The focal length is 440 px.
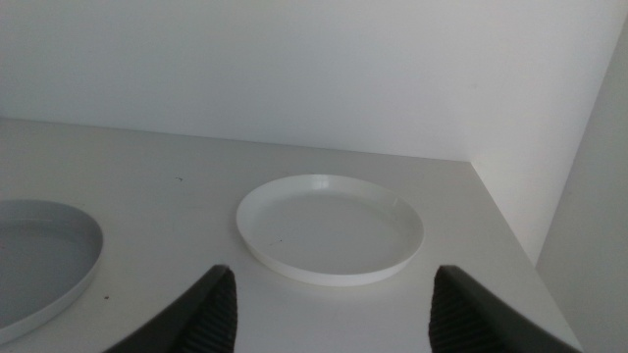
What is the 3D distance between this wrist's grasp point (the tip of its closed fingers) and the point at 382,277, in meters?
0.276

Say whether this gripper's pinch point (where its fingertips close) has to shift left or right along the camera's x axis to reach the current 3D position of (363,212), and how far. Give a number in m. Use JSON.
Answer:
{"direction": "right", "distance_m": 0.055}

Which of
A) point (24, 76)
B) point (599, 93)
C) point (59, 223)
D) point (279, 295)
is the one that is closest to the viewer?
point (279, 295)

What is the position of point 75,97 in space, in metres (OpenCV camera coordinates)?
(-0.344, -0.120, 0.660)

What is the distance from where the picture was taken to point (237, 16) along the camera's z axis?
0.585 m

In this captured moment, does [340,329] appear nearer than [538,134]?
Yes

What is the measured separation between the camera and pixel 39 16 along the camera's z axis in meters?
0.608

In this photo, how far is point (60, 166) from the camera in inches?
21.58

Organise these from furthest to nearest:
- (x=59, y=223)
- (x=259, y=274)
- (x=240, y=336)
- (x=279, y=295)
(x=59, y=223) > (x=259, y=274) > (x=279, y=295) > (x=240, y=336)

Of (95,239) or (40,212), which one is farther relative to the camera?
(40,212)

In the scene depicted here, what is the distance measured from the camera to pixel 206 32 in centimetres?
59.9

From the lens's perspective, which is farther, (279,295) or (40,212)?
(40,212)

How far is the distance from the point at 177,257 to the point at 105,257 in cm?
6.1

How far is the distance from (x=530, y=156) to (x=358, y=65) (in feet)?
0.919

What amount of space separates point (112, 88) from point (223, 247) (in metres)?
0.367

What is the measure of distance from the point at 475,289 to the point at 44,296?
0.341 metres

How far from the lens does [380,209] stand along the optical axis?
1.635 ft

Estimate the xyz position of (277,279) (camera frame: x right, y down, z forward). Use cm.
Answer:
(-2.6, 8.7, 37.9)

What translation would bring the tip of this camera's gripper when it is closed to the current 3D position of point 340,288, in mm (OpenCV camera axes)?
(20, 61, 255)

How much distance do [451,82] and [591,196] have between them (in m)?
0.237

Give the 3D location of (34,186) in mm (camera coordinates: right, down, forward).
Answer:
(-304, 9, 497)

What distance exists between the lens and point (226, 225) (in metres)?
0.452

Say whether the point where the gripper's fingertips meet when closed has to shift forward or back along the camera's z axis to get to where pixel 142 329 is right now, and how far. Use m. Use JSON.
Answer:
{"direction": "back", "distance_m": 0.037}

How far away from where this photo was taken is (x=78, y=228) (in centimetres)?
41.8

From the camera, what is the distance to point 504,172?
2.140ft

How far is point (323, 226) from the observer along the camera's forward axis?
0.462 meters

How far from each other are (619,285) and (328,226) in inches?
14.17
